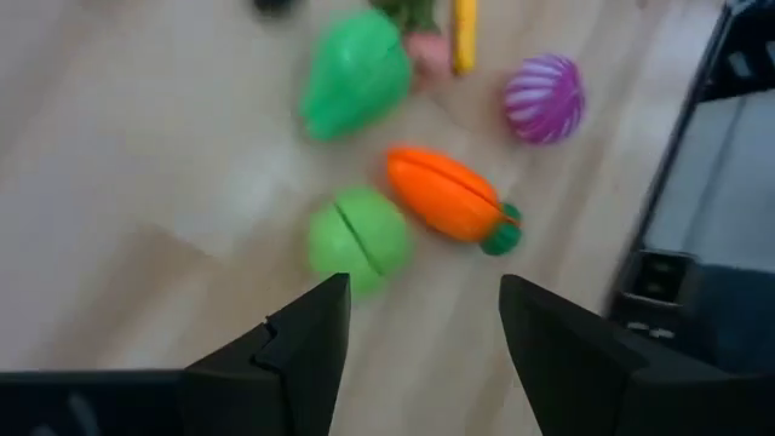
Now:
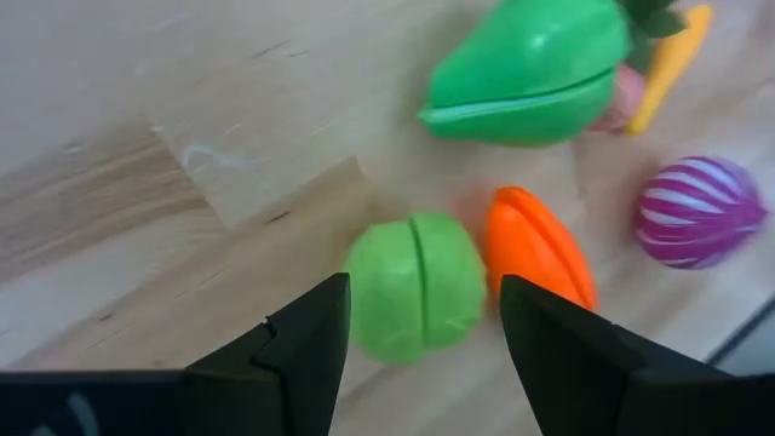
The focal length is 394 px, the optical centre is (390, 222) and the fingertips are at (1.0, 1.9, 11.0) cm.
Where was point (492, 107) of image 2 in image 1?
[340, 105]
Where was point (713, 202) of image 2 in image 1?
[546, 86]
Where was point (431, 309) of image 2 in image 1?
[372, 250]
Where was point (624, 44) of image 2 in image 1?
[395, 29]
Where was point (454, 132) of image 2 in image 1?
[329, 132]
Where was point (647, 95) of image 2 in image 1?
[459, 38]
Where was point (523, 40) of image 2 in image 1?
[336, 57]
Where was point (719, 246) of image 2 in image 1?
[567, 113]
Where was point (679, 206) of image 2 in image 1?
[526, 100]
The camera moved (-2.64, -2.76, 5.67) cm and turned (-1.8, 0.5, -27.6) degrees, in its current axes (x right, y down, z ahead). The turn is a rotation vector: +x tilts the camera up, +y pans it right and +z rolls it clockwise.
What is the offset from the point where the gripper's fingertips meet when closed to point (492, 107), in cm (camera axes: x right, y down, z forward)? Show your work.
In image 1: (340, 105)
Lens distortion: small
Without the rotation = (340, 105) rotated by (1.8, -0.5, 27.6) degrees = (400, 81)
Parallax in x = 400 - 492 = -92 px
Pixels from centre = 400 - 390 = 10 px
Depth = (focal length × move right - pixels from centre × move ahead) / parallax = (394 × (-2.64) - 10 × 5.67) / (-92) = (-1040.16 - 56.7) / (-92) = -1096.86 / (-92) = 11.9 cm
Right of the camera = (x - centre x) × depth / focal length = (492 - 390) × 11.9 / 394 = 3.1 cm
Down from the camera = (y - centre y) × depth / focal length = (107 - 222) × 11.9 / 394 = -3.5 cm
From the fingertips = (right, down, depth) - fingertips = (3.1, -3.5, 11.9) - (1.0, 1.9, 11.0) = (2.1, -5.4, 0.9) cm
Between the fingers? no
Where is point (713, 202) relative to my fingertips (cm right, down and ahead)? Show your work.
In image 1: (546, 86)
Lens distortion: small
Without the rotation = (546, 86) rotated by (1.8, -0.5, 27.6) degrees = (592, 161)
Parallax in x = 592 - 713 = -121 px
Pixels from centre = 592 - 390 = 202 px
Depth = (focal length × move right - pixels from centre × move ahead) / parallax = (394 × (-2.64) - 202 × 5.67) / (-121) = (-1040.16 - 1145.34) / (-121) = -2185.5 / (-121) = 18.1 cm
Right of the camera ≈ 15.1 cm
Down from the camera ≈ -0.9 cm
From the fingertips = (right, down, depth) - fingertips = (15.1, -0.9, 18.1) - (1.0, 1.9, 11.0) = (14.1, -2.8, 7.1) cm
Between the fingers? no
